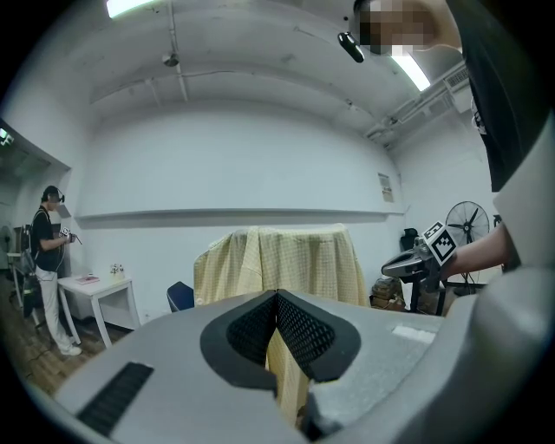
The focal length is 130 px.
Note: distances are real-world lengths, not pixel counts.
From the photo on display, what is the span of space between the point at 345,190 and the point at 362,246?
0.885m

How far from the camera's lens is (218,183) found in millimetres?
1250

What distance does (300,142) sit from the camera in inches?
62.25

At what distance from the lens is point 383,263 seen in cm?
187.1

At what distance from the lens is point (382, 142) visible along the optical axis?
2153mm

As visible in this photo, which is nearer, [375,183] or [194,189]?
[194,189]

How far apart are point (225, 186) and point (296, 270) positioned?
1276mm

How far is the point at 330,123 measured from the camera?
6.009 feet

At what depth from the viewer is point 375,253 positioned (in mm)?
1825

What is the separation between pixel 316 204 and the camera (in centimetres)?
152.2

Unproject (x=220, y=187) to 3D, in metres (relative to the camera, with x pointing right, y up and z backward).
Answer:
(-0.580, 0.357, -1.253)

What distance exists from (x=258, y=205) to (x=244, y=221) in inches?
9.15

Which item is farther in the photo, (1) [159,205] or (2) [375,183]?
(2) [375,183]

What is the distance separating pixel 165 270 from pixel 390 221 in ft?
11.376

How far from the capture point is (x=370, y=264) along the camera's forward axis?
1.775m

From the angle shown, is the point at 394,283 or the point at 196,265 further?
the point at 394,283

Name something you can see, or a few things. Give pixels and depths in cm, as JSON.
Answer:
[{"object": "shirt", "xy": [286, 264], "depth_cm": 21.5}]

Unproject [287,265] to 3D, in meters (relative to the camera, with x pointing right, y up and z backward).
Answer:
(0.017, -0.073, -0.215)
